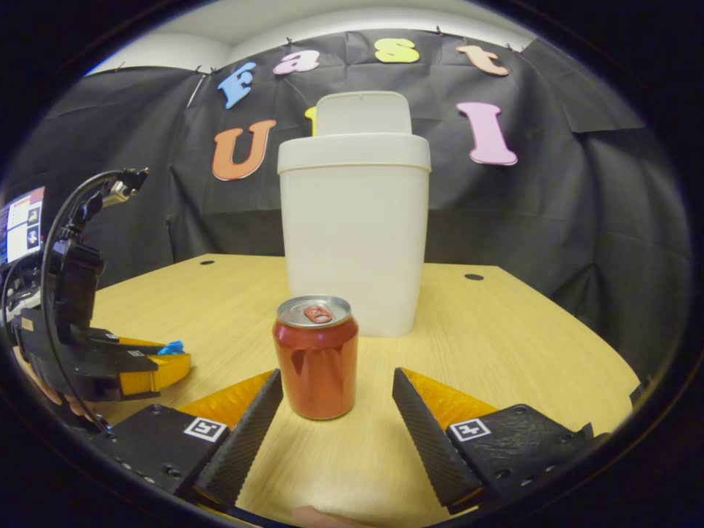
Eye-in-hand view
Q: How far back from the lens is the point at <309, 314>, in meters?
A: 0.170 meters.
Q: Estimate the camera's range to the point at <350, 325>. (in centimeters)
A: 17.1 centimeters.
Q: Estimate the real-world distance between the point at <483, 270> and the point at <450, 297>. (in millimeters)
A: 278 millimeters.
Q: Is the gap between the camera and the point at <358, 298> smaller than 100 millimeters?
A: No.
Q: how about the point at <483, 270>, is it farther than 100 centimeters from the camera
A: No.
